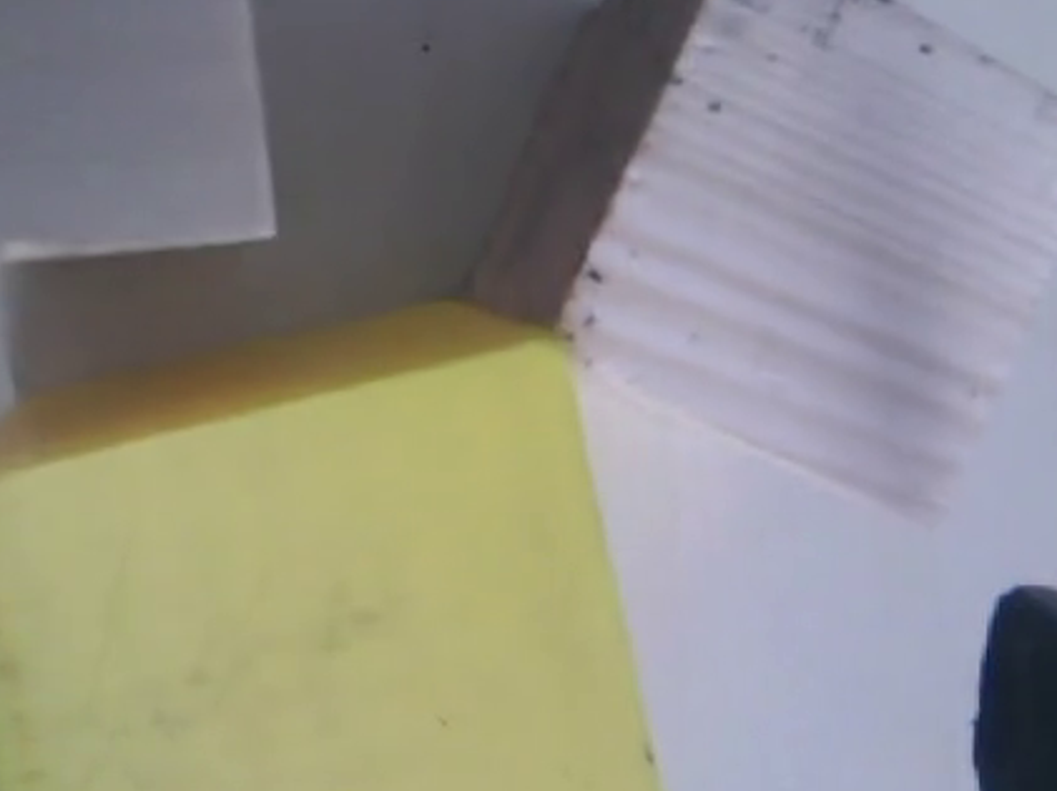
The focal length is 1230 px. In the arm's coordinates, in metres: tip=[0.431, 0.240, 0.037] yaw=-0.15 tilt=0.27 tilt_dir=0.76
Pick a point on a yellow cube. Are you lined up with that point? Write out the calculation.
Yellow cube: pixel (284, 616)
Going straight down, the gripper lands at: (489, 690)
Gap right in the image: about -0.019 m
Gap up in the image: about 0.008 m
Image right, in the arm's axes = (cos(yaw), sin(yaw)) = (cos(-0.15), sin(-0.15)) = (0.989, -0.149)
Image up, in the arm's axes = (-sin(yaw), cos(yaw)) = (0.149, 0.989)
Move = gap right * image right + gap up * image up = -0.019 * (0.989, -0.149) + 0.008 * (0.149, 0.989) = (-0.018, 0.011) m
Goal = tip + move = (0.431, 0.240) + (-0.018, 0.011) = (0.413, 0.251) m
Length of the move = sqrt((-0.018)^2 + 0.011^2) = 0.021 m
Lined up (within 0.02 m)? 0.021 >= 0.02, so no
